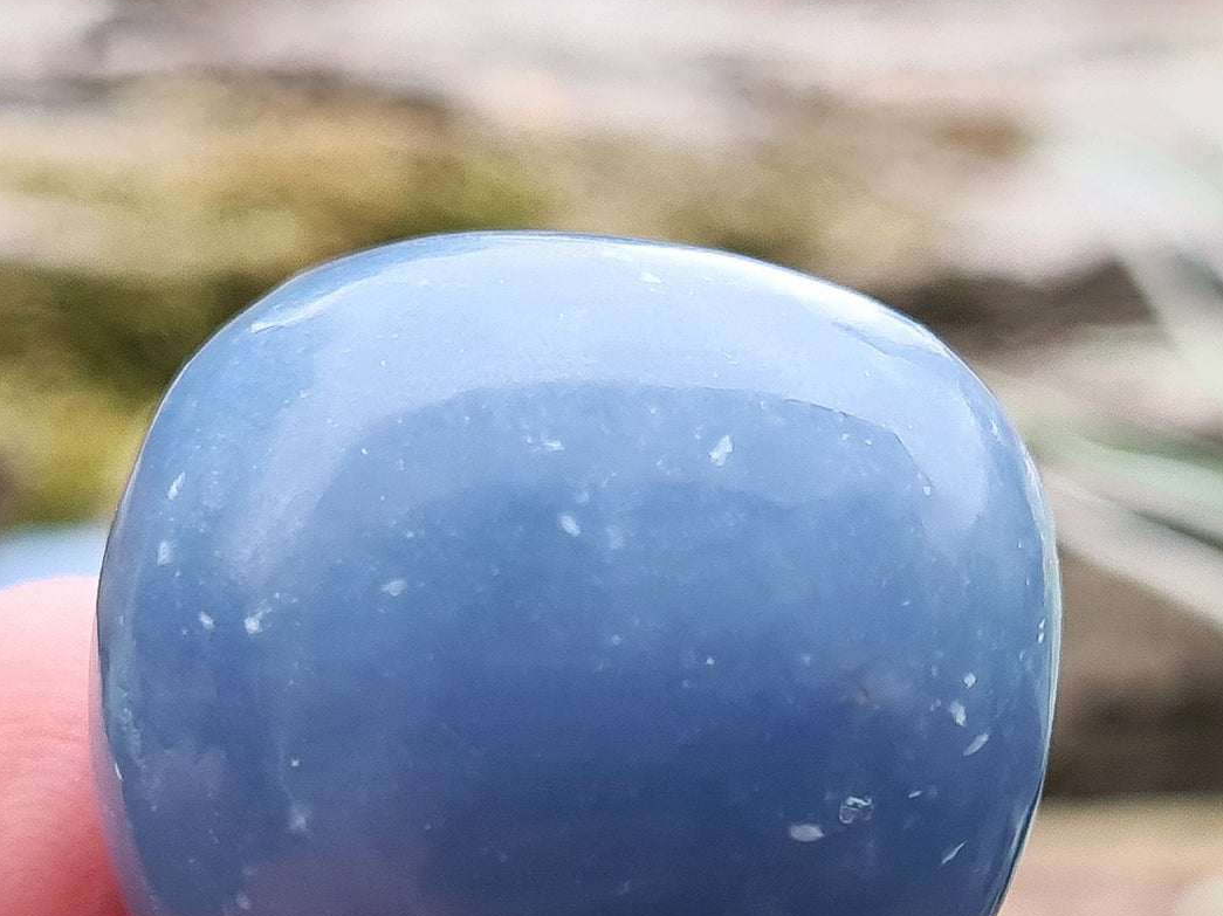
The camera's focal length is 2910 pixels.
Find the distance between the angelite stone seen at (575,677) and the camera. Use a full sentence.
The angelite stone seen at (575,677) sits 9.5 centimeters from the camera.
